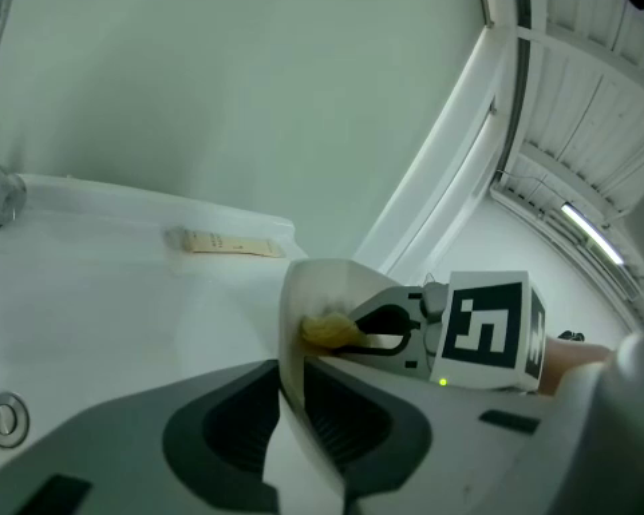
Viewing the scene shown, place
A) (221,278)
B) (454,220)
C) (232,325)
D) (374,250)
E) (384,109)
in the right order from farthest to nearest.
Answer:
(454,220), (374,250), (384,109), (221,278), (232,325)

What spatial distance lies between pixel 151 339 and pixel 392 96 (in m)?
0.919

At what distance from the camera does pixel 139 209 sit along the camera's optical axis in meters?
0.211

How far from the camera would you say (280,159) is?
0.495 metres

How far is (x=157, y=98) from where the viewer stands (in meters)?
0.223

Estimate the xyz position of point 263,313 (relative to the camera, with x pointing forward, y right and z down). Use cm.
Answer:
(25.9, -7.8, 7.7)

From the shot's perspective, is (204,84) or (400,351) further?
(204,84)

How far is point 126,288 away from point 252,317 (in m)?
0.154

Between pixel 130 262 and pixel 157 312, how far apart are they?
0.075 meters

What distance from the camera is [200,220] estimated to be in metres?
0.285

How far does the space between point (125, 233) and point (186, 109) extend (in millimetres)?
260

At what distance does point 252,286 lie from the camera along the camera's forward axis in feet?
0.922

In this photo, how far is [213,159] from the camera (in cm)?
37.2

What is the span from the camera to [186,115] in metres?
0.279

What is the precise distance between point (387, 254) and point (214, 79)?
1094mm

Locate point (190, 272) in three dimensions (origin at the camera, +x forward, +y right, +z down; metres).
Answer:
(0.229, -0.169, 0.019)

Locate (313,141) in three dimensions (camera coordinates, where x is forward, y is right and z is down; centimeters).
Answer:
(52.8, -1.6, -33.0)

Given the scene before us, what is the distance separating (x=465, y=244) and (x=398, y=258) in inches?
75.86

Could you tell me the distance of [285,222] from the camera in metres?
0.437

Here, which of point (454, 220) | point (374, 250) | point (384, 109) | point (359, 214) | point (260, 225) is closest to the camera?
point (260, 225)

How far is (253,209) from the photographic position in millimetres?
535

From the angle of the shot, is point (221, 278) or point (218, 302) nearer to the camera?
point (218, 302)

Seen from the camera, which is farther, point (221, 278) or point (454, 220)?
point (454, 220)
